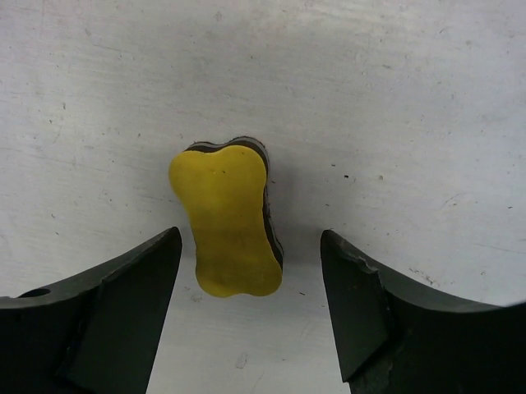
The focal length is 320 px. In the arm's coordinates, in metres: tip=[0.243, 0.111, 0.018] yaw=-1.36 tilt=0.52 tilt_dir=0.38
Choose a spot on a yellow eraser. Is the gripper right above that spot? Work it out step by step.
Yellow eraser: at (218, 180)
Where the gripper would land: (249, 237)
Gap right in the image ≈ -0.011 m
Gap up in the image ≈ 0.031 m
Image right, in the arm's axes = (cos(yaw), sin(yaw)) = (cos(-1.36), sin(-1.36)) = (0.209, -0.978)
Image up, in the arm's axes = (-sin(yaw), cos(yaw)) = (0.978, 0.209)
Move = gap right × image right + gap up × image up = -0.011 × (0.209, -0.978) + 0.031 × (0.978, 0.209) = (0.028, 0.017) m
New position = tip + move = (0.243, 0.111) + (0.028, 0.017) = (0.271, 0.128) m
Length of the move = √(0.028² + 0.017²) = 0.033 m
Lined up (within 0.02 m)? 0.033 ≥ 0.02, so no
